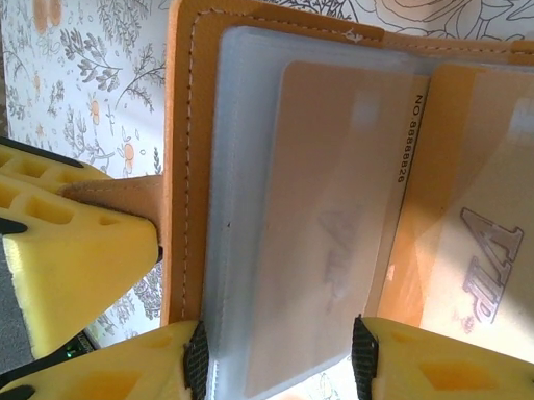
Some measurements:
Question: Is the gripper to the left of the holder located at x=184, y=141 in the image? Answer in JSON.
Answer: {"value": false}

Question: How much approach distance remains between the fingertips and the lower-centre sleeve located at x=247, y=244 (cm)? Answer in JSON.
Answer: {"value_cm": 0.5}

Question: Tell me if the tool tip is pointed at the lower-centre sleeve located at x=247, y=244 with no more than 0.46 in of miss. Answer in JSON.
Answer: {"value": false}

